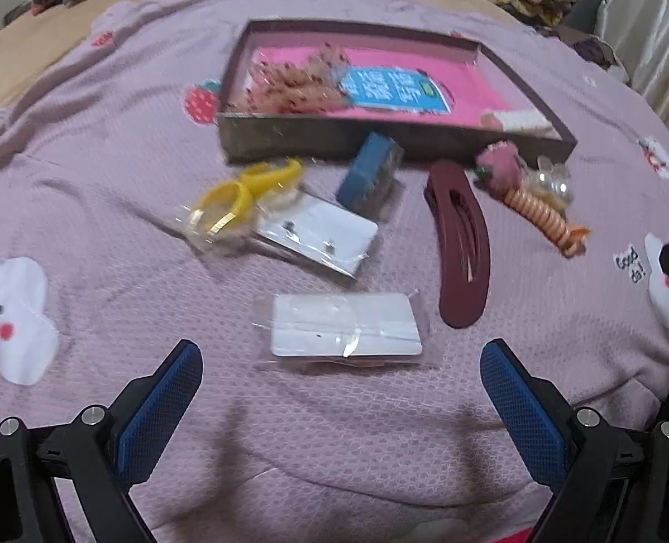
Of the spot at (338,31) and the spot at (416,529), which lies nearer to the camera? The spot at (416,529).
If you measured from the camera, would the spot at (553,318) or the spot at (263,98) be closer? The spot at (553,318) is nearer the lens.
Looking at this photo, what's the depth of the spot at (579,60)? Around 518 millimetres.
For this image, determine the depth of the spot at (280,244). It's roughly 185 millimetres from the lens.
I want to know how far the spot at (205,216) is from the camera. Somewhere near 181 millimetres.
Give an estimate of the distance between the spot at (280,244) and the spot at (416,529). approx 172 millimetres
